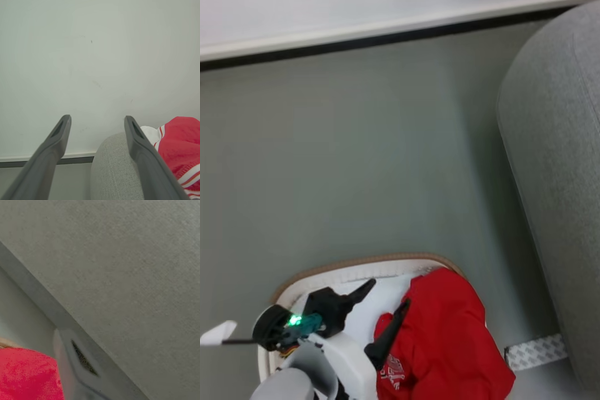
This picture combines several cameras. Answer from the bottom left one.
The spot at x=149, y=319 is how far from the camera?
A) 62.0 cm
B) 13.2 cm
C) 37.0 cm
D) 22.1 cm
Answer: C)
how far between the spot at x=199, y=306 and the spot at x=97, y=344
A) 28.9 cm
B) 13.9 cm
Answer: B)
quick q: the spot at x=171, y=256 farther from cam than the spot at x=37, y=328?
A) Yes
B) No
Answer: B)
I need to know: is the spot at x=97, y=344 over 20 cm from the camera?
A) No
B) Yes
Answer: B)
Camera distance of the spot at x=199, y=306?
A) 65.7 cm
B) 34.4 cm
Answer: B)
Could you check if the spot at x=4, y=209 is closer to the camera than 20 cm?
A) No
B) Yes
Answer: A)
If I drew a straight line from the spot at x=37, y=328 to the spot at x=149, y=319, how long would it be?
A) 43.2 cm
B) 90.7 cm
C) 20.6 cm
Answer: C)
Find the real distance, not the image one, between the spot at x=171, y=256 and the spot at x=109, y=201.
A) 8.4 cm
B) 5.0 cm
Answer: A)
